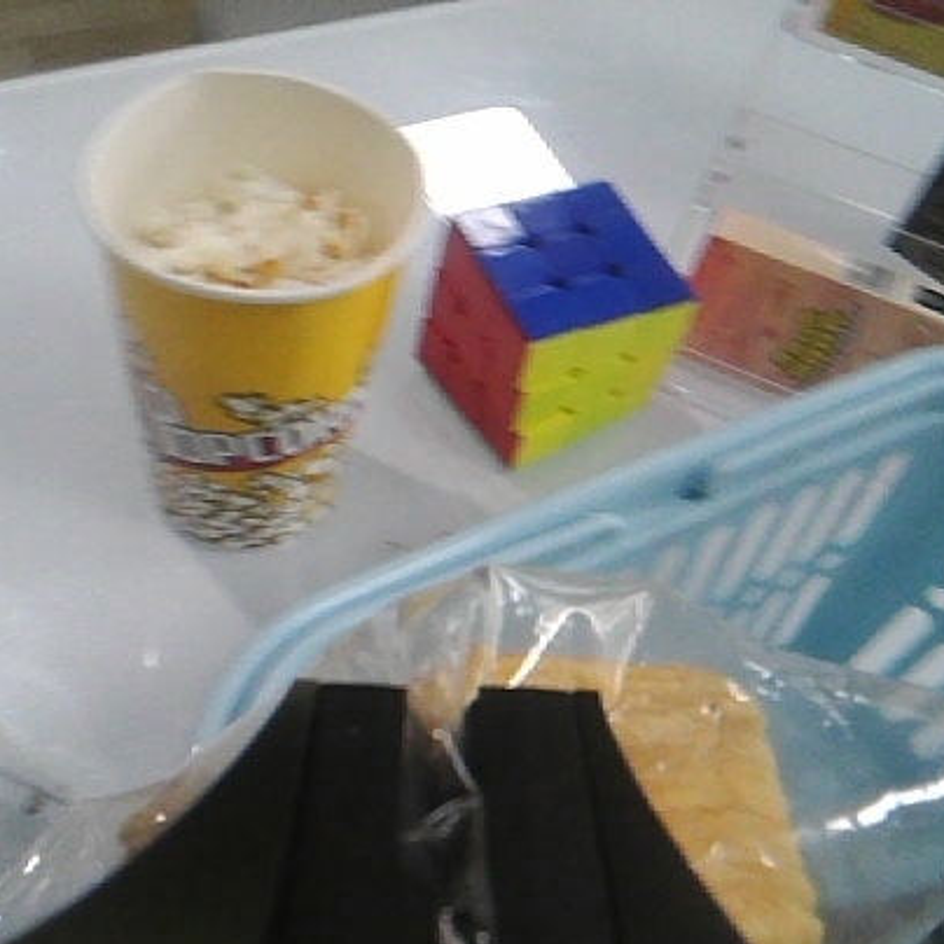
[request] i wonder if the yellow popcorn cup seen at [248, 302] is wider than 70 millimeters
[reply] Yes.
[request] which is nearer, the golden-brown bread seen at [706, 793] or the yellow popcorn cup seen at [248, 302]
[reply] The golden-brown bread.
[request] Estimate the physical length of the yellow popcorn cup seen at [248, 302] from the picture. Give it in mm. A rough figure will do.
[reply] 183 millimeters.
